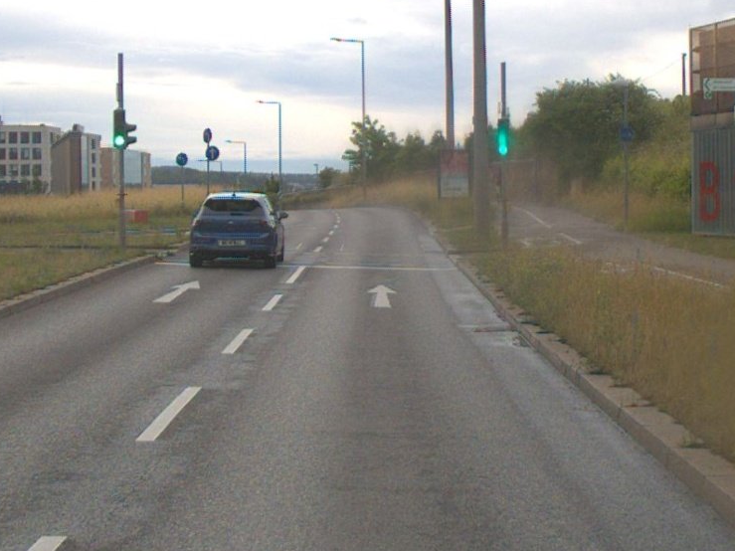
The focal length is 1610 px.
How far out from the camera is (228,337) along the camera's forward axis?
17432mm

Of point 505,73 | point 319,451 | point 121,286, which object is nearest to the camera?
point 319,451

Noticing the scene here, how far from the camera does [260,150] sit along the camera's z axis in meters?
68.2

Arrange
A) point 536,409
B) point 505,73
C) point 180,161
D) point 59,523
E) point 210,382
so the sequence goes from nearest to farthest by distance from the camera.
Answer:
point 59,523 → point 536,409 → point 210,382 → point 505,73 → point 180,161

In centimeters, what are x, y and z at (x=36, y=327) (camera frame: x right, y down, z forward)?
(-378, 56, 1831)

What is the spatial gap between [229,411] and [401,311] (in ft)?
33.4

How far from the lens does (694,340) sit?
1263 centimetres

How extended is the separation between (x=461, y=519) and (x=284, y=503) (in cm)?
92

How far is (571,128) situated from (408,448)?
198ft

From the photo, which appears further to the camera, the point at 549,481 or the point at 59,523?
the point at 549,481

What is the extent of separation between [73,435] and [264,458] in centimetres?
159

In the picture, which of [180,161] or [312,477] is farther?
[180,161]

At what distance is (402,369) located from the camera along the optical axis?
14.6 meters

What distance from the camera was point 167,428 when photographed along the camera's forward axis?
35.1 ft

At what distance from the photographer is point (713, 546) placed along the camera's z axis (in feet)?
24.7

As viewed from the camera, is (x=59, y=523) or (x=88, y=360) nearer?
(x=59, y=523)

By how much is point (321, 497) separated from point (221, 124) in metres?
60.4

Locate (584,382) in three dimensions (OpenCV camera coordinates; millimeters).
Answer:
(1863, 873, 13883)

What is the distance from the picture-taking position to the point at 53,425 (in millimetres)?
10680

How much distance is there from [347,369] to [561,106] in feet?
186

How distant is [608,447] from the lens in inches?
405

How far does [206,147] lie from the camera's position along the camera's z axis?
67.4 m

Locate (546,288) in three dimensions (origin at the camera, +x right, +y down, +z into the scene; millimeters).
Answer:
(2311, 165, 20745)
